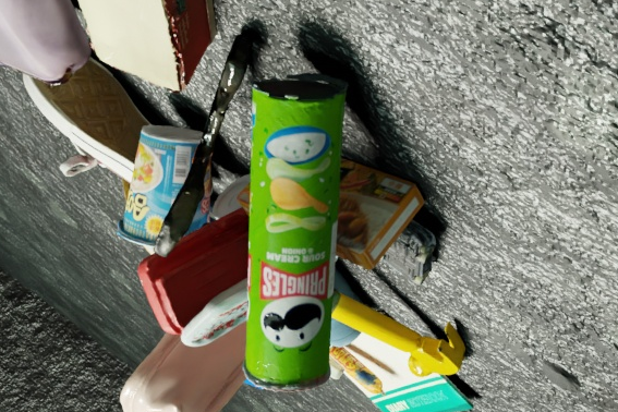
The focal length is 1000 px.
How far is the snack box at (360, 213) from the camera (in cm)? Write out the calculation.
Edge pixels: (238, 180), (435, 250)
Real size across the line of sight ≈ 17.3 cm
Size in the image = √((435 - 238)² + (250 - 180)²) = 209 px
Distance from the camera = focal length × real size / size in the image = 1000 × 17.3 / 209 = 82.8 cm
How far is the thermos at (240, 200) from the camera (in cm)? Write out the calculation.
Edge pixels: (225, 188), (358, 335)
Real size across the line of sight ≈ 20.9 cm
Size in the image = √((358 - 225)² + (335 - 188)²) = 198 px
Distance from the camera = focal length × real size / size in the image = 1000 × 20.9 / 198 = 105.6 cm
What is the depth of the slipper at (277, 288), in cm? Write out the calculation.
Edge pixels: (275, 212), (275, 349)
Real size across the line of sight ≈ 16.0 cm
Size in the image = 349 - 212 = 137 px
Distance from the camera = focal length × real size / size in the image = 1000 × 16.0 / 137 = 116.8 cm
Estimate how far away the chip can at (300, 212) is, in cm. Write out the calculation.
Edge pixels: (298, 75), (290, 388)
Real size across the line of sight ≈ 23.9 cm
Size in the image = √((298 - 290)² + (388 - 75)²) = 313 px
Distance from the camera = focal length × real size / size in the image = 1000 × 23.9 / 313 = 76.4 cm
